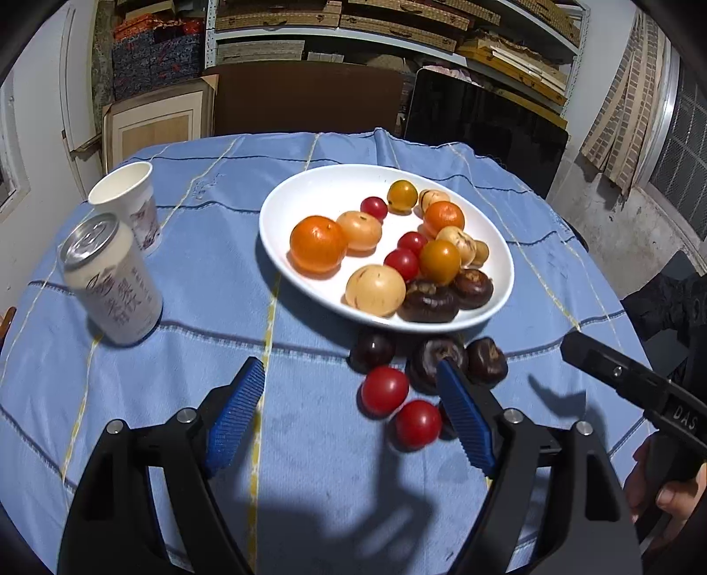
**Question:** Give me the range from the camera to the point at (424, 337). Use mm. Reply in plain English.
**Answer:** 186mm or so.

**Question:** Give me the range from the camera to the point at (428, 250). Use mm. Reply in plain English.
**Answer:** 216mm or so.

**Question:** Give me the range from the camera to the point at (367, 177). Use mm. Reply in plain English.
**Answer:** 335mm or so.

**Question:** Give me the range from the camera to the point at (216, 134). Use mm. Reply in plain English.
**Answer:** 971mm or so.

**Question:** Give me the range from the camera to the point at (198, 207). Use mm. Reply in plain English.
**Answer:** 282mm or so.

